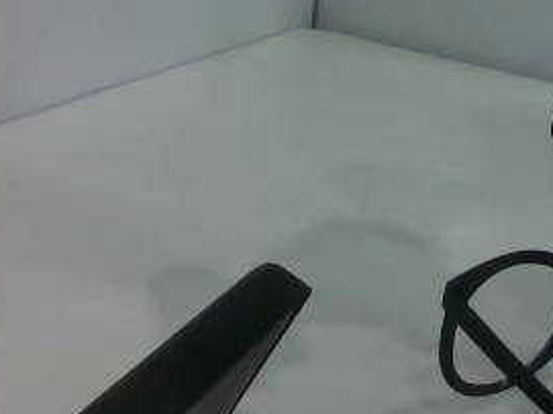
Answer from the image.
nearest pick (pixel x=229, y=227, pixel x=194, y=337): pixel x=194, y=337
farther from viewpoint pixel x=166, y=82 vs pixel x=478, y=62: pixel x=478, y=62
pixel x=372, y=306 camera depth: 0.525 m
